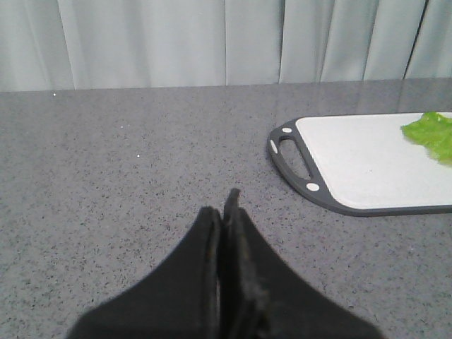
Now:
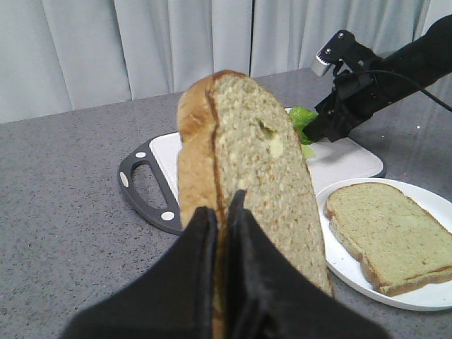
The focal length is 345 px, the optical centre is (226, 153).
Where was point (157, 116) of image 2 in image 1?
[302, 101]
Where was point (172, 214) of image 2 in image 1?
[317, 186]
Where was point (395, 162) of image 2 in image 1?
out of view
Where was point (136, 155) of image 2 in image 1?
[283, 129]
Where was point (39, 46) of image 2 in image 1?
[213, 23]
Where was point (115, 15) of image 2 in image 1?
[284, 0]
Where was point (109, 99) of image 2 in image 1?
[259, 80]
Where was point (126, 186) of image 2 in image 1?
[276, 152]
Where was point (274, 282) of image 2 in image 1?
on the gripper
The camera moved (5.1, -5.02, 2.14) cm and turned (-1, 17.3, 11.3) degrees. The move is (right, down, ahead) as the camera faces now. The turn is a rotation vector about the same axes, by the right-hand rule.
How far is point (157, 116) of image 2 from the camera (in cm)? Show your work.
Same point in image 1: (302, 101)
Lens distortion: small
Without the rotation = (302, 101) rotated by (1, -17.3, -11.3) degrees = (185, 92)
Shift in x = 185 - 157 = 28 px
Pixels from centre = 185 - 226 = -41 px
Depth = (focal length * move right - pixels from centre * move ahead) / shift = (345 * 5.1 - (-41) * 2.14) / 28 = (1759.5 - (-87.74)) / 28 = 1847.24 / 28 = 66.0 cm
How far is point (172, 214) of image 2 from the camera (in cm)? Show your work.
Same point in image 1: (317, 186)
Lens distortion: small
Without the rotation = (317, 186) rotated by (1, -17.3, -11.3) degrees = (215, 171)
Shift in x = 215 - 172 = 43 px
Pixels from centre = 215 - 226 = -11 px
Depth = (focal length * move right - pixels from centre * move ahead) / shift = (345 * 5.1 - (-11) * 2.14) / 43 = (1759.5 - (-23.54)) / 43 = 1783.04 / 43 = 41.5 cm
